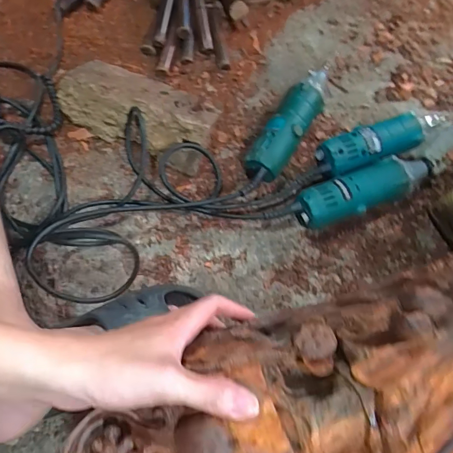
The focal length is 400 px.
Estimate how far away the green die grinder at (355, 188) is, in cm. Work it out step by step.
Endpoints: (296, 215), (427, 166)
True size ≈ 18.2 cm
Apparent size = √((427 − 296)² + (215 − 166)²) = 140 px
Depth = focal length × true size / apparent size = 400 × 18.2 / 140 = 52.0 cm
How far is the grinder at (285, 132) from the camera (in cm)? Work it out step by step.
Endpoints: (325, 69), (250, 178)
True size ≈ 18.4 cm
Apparent size = √((325 − 250)² + (178 − 69)²) = 132 px
Depth = focal length × true size / apparent size = 400 × 18.4 / 132 = 55.8 cm
